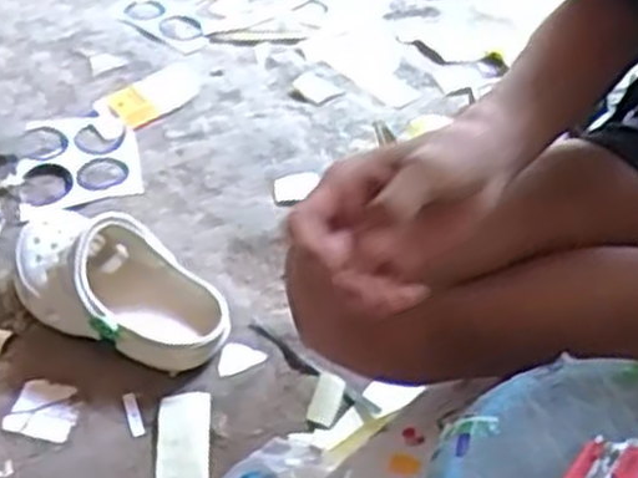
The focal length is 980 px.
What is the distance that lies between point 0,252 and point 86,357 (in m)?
0.20

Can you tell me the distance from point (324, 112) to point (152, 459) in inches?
19.03

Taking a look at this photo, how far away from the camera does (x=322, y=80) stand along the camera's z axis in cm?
118.1

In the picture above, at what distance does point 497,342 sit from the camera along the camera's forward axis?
2.169 feet

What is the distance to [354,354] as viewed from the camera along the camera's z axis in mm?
650

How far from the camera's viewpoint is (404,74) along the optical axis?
3.938ft

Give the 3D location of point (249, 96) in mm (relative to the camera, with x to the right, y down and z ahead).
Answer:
(-81, -167, 1160)

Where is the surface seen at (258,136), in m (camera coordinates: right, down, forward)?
(-0.066, -0.113, 1.088)

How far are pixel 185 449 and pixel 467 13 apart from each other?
0.75 m

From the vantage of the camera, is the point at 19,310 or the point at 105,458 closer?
the point at 105,458

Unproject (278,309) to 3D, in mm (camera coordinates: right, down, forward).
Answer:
(-38, 66, 926)

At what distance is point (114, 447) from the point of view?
0.83m

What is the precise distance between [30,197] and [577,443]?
710 millimetres

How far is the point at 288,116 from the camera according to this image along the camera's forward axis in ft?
3.71

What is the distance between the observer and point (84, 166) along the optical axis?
3.511ft

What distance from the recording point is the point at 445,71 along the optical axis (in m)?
1.24

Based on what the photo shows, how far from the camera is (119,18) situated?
4.120ft

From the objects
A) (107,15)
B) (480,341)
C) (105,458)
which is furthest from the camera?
(107,15)

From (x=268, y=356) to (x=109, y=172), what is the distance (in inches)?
12.35

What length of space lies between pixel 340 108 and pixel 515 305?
543 mm

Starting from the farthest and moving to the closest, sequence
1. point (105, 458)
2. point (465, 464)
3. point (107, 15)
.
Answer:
point (107, 15)
point (105, 458)
point (465, 464)

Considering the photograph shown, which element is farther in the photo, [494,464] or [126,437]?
[126,437]

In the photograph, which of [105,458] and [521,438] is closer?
[521,438]
